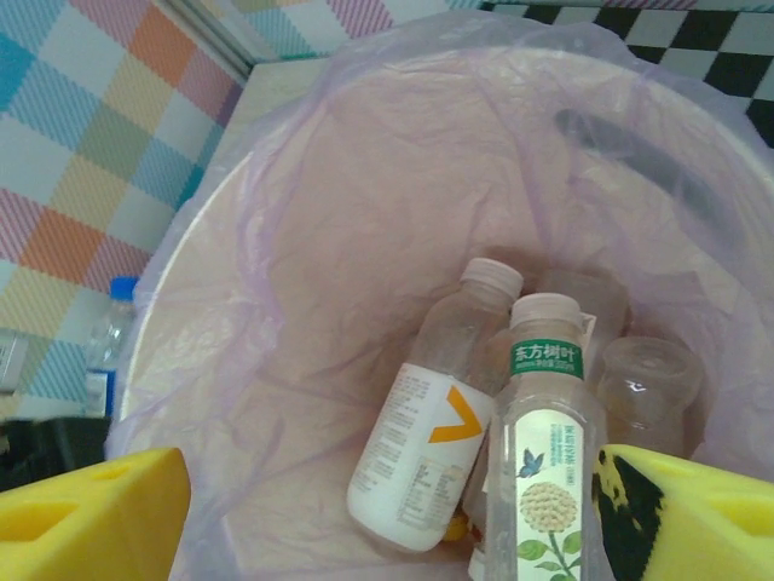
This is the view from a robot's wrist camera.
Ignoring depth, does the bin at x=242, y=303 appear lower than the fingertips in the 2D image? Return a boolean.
False
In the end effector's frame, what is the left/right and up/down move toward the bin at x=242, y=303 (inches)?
Left: 3.1 in and down: 1.9 in
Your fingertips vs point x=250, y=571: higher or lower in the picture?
Higher
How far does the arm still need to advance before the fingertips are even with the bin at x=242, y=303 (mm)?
About 162 mm
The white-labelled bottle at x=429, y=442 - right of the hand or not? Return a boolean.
True
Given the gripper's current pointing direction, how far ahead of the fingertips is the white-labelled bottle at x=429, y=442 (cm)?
About 14.3 cm
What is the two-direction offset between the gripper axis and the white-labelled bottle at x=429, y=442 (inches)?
Right: 1.0 in and down: 5.1 in
